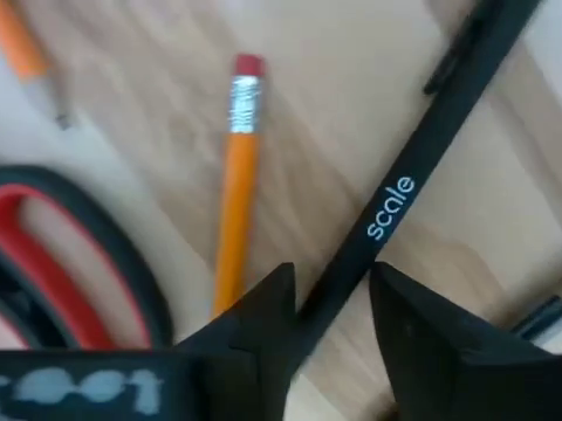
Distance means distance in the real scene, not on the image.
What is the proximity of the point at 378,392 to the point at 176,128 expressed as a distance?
0.100 metres

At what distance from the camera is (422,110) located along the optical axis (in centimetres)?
10.1

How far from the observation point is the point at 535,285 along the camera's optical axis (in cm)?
10.7

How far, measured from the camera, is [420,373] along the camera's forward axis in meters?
0.072

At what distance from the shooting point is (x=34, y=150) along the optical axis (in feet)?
0.360

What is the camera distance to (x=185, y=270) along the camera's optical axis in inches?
4.46

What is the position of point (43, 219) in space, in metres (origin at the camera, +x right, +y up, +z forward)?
(-0.067, -0.003, 0.111)

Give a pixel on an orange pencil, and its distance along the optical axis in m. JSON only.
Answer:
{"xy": [235, 188], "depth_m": 0.104}

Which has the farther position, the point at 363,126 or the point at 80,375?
the point at 363,126

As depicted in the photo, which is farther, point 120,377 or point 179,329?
point 179,329

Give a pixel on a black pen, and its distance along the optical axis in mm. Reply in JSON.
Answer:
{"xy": [405, 199], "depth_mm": 95}

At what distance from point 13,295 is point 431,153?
0.122 metres

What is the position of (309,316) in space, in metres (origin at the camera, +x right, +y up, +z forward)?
(0.008, -0.029, 0.104)

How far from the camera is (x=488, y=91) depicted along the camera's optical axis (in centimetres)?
9.9

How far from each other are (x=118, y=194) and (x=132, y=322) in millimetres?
38

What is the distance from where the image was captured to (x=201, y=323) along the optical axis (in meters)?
0.116

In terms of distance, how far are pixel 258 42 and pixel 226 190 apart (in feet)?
0.131

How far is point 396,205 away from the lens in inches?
3.76
